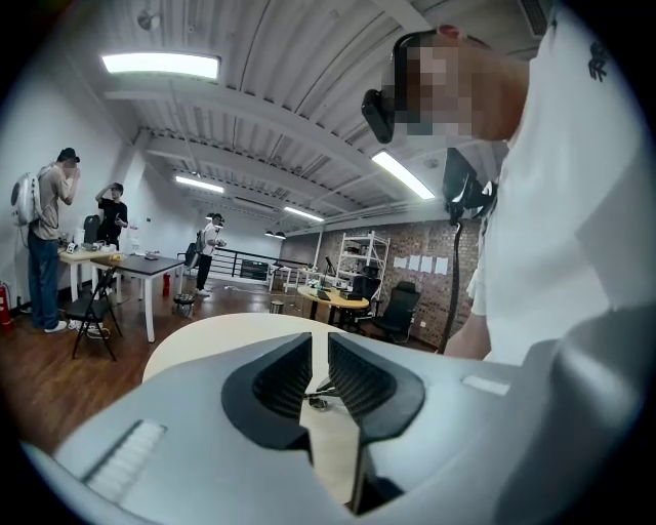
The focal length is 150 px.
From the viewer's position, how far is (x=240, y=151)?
1903mm

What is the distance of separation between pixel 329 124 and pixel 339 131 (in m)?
0.135

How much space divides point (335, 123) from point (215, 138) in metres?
1.751

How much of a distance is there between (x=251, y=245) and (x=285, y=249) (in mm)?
881

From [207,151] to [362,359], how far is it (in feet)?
9.687

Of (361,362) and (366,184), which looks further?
(366,184)

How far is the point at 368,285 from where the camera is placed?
1980mm

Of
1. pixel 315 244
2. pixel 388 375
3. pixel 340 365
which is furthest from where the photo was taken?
pixel 315 244

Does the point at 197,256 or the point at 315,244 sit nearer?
the point at 197,256

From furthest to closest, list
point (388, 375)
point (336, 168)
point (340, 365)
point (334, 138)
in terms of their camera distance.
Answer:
1. point (336, 168)
2. point (334, 138)
3. point (340, 365)
4. point (388, 375)

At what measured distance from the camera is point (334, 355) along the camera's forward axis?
0.094m

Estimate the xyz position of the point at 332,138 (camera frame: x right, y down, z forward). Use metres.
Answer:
(0.058, -1.309, 1.424)

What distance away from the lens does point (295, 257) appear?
3.868 meters

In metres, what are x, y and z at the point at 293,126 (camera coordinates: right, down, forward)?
(-0.328, -1.308, 1.224)

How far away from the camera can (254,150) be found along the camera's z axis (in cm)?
187.8

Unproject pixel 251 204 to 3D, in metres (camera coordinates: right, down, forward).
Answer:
(-1.830, -1.346, 3.424)

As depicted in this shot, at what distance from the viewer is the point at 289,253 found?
13.020ft

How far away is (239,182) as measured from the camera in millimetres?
2854

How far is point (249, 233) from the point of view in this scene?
3.654m

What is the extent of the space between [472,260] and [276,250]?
3973 millimetres

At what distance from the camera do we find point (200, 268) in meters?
2.244

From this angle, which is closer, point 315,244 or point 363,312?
point 363,312

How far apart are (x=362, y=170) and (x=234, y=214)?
3.286m
